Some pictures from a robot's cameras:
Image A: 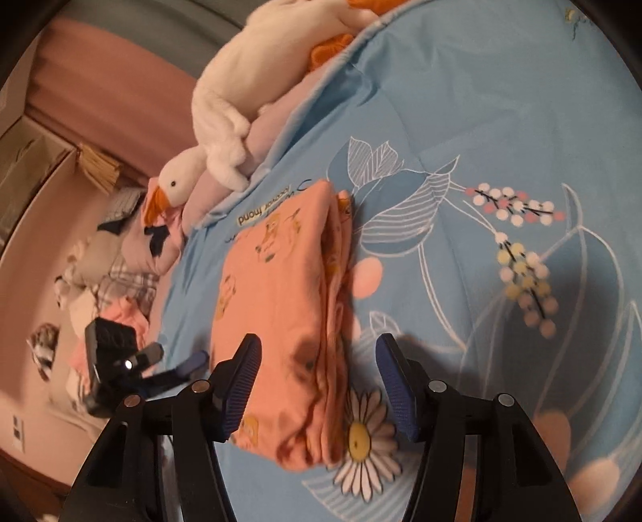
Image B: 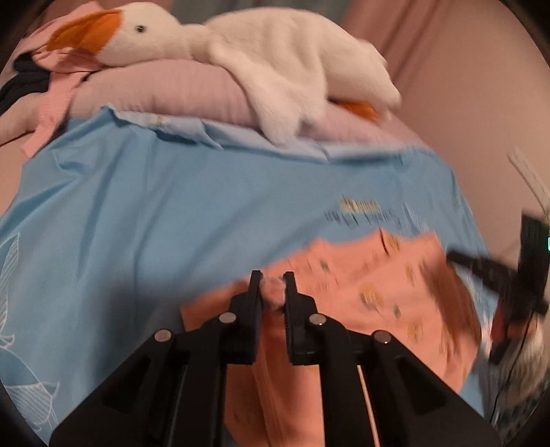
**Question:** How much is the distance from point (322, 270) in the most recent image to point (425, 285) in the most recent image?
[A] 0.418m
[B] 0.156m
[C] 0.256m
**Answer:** B

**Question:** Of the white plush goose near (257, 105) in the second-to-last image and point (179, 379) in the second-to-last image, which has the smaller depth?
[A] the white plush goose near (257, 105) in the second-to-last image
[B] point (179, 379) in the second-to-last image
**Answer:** B

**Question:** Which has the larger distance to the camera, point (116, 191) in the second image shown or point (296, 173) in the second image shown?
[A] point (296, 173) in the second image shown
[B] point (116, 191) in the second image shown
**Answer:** A

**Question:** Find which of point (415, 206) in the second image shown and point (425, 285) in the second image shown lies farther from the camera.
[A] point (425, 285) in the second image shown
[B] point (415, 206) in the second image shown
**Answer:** B

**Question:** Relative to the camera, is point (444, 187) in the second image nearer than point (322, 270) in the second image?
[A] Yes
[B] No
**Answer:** B

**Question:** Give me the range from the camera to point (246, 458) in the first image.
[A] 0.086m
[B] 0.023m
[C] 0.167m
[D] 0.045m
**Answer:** C

